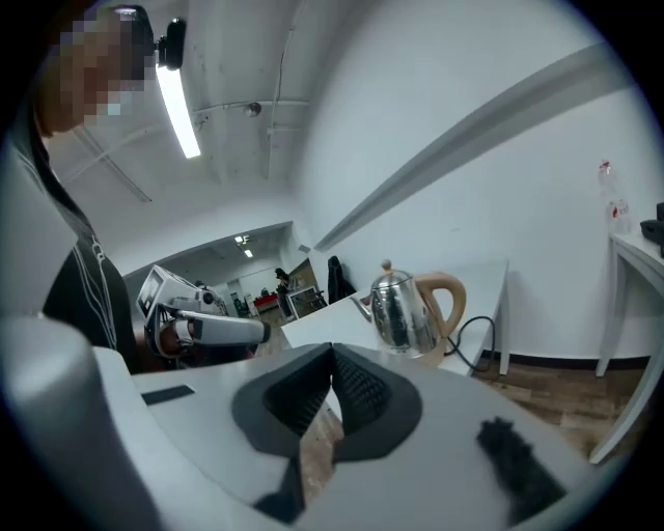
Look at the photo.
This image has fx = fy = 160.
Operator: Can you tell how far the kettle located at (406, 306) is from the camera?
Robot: 26.7 centimetres
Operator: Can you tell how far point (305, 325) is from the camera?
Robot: 85.5 centimetres
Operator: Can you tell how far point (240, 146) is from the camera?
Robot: 182.7 centimetres
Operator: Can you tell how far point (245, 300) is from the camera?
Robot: 428.8 centimetres
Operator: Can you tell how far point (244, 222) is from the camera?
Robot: 230.4 centimetres
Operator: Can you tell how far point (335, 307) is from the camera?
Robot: 104.3 centimetres
